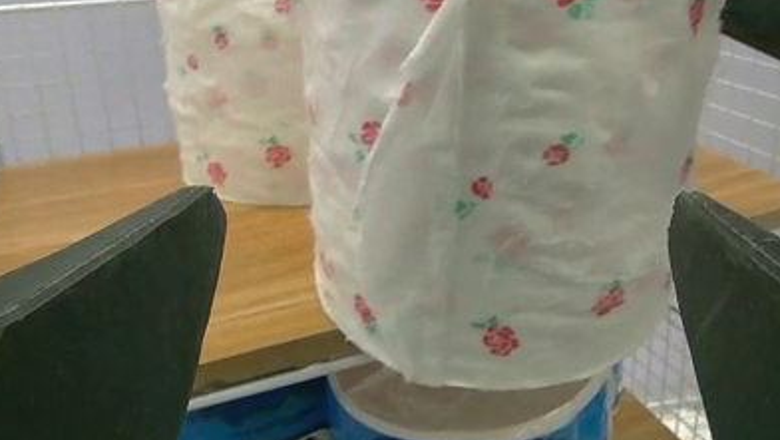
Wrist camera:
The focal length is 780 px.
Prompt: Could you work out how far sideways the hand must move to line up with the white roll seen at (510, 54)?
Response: 1.5 cm to the right

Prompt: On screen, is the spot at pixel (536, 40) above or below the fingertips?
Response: above

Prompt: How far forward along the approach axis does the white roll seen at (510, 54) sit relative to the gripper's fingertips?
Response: around 3.2 cm

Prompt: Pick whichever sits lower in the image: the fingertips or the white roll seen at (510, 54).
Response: the fingertips

